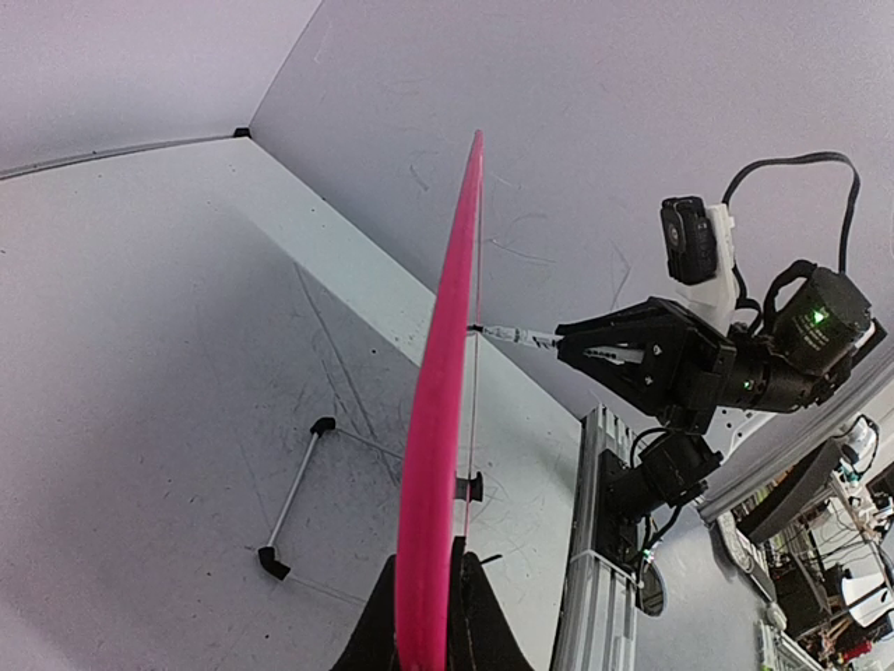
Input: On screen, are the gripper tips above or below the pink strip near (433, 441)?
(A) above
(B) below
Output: (B) below
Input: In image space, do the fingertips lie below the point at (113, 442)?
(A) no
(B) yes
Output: (B) yes
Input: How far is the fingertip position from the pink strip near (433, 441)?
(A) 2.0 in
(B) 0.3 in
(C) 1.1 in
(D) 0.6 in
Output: (A) 2.0 in
